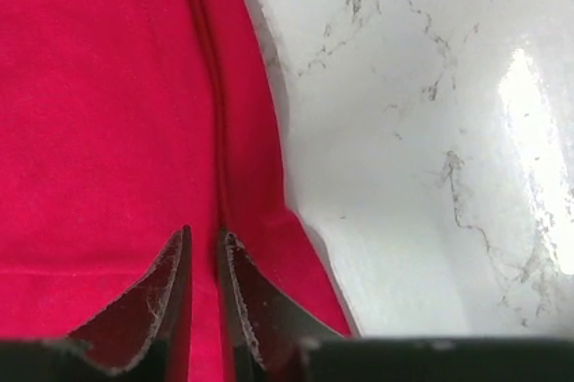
What is the depth value of the red cloth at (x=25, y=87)? I need it in cm. No need to be exact. Just the number.
Answer: 18
is the red cloth left of the jaws
True or false?
Answer: true
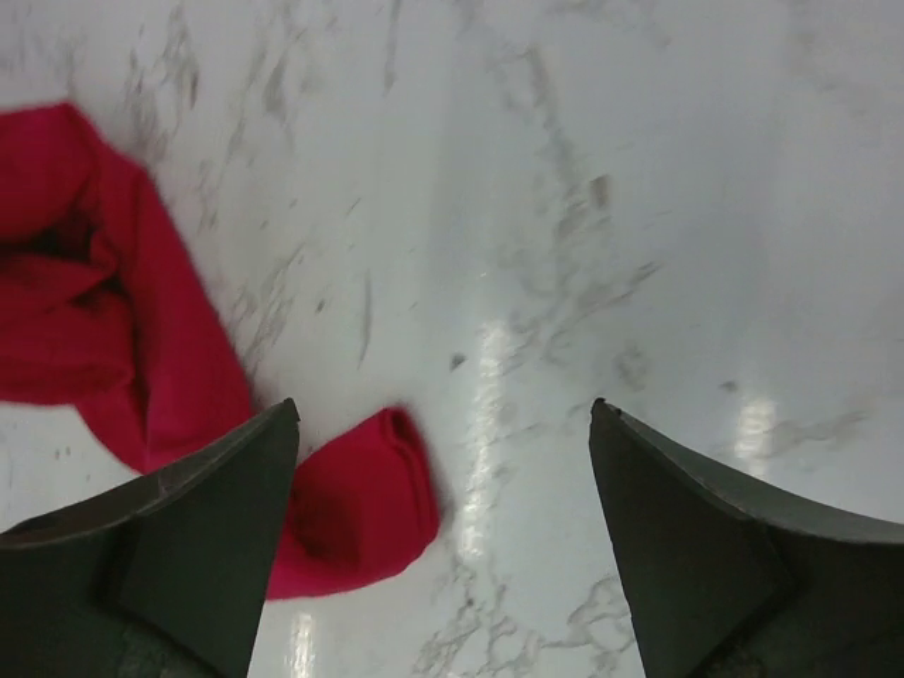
What is the depth value of the red fabric at (x=110, y=331)? I need it in cm. No need to be exact. Just the number.
Answer: 30
is the red fabric at (x=110, y=331) left of the jaws
True or false?
Answer: true
